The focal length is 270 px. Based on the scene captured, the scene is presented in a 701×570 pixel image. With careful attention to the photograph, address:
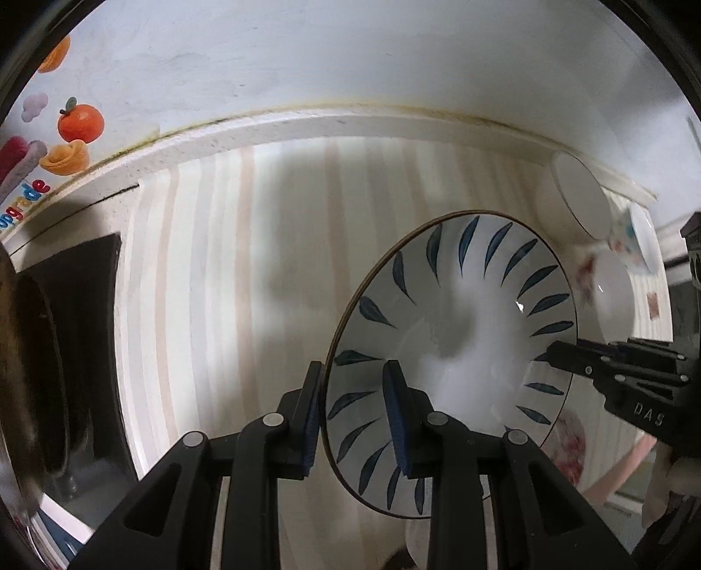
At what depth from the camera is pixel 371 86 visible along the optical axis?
205 millimetres

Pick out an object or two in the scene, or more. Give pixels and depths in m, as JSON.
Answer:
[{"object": "striped counter", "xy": [219, 285], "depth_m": 0.215}]

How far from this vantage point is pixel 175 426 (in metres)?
0.193

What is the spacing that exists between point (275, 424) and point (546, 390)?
17.7cm

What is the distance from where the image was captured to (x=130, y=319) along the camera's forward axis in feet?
0.665

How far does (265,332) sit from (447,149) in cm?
26.5

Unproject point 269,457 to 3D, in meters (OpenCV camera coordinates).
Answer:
(-0.023, 0.045, 0.064)

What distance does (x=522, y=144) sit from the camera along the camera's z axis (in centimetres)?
24.6

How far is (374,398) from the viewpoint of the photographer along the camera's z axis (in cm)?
13.3

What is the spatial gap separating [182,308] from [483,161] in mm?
350

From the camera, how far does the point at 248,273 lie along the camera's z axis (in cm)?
21.8

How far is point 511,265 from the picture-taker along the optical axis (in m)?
0.161

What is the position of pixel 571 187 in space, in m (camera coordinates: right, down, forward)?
(0.252, -0.127, 0.212)

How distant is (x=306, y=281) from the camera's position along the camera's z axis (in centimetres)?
22.1

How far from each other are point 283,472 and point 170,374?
20.1 centimetres

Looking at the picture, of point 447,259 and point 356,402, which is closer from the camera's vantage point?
point 356,402

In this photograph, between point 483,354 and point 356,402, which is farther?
point 483,354

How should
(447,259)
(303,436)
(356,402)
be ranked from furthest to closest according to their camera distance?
(447,259)
(356,402)
(303,436)
